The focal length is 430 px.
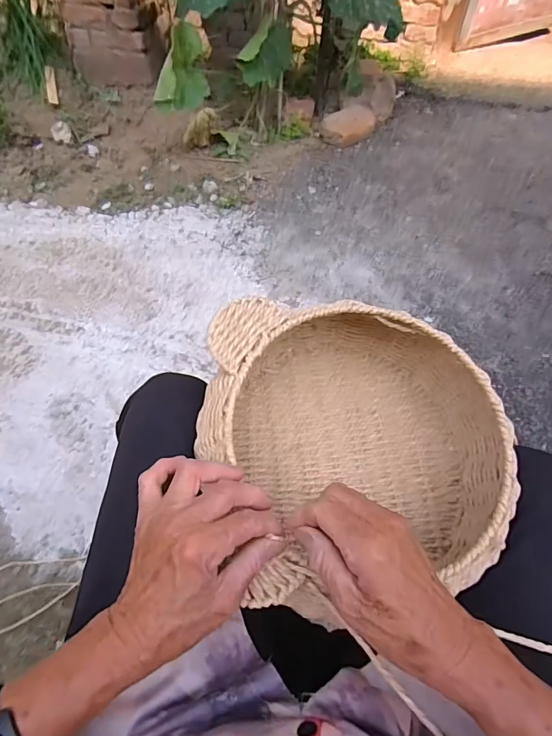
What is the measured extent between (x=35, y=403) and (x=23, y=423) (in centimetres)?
5.2

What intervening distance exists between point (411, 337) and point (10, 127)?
1981mm

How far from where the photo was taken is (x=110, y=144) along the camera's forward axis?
1.665 metres

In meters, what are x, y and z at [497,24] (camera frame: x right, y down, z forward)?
(1.025, -1.593, 2.021)

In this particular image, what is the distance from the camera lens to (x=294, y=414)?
50.9 cm

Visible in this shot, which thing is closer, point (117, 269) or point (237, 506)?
point (237, 506)

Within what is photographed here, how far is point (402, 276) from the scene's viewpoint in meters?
1.267

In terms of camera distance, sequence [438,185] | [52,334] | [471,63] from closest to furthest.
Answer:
[52,334] < [438,185] < [471,63]

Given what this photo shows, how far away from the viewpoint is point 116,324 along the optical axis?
1.128 meters

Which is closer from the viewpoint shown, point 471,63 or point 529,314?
point 529,314

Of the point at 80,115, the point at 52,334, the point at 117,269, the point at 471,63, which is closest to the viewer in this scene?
the point at 52,334

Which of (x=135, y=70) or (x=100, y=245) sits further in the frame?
(x=135, y=70)

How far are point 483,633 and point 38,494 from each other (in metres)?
0.876

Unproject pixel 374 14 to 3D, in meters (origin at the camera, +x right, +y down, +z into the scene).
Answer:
(0.323, -1.161, 1.415)

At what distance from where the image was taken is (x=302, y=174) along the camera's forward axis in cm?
150.0

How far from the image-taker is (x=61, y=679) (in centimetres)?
26.1

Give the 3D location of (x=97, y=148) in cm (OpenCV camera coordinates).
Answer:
(-68.8, -84.5, 163.2)

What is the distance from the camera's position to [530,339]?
3.744ft

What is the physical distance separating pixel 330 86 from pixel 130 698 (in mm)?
2077

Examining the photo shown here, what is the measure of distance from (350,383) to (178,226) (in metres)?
1.038

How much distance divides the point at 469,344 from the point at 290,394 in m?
0.766

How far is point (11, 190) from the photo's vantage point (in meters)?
1.497

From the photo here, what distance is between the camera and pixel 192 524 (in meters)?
0.295
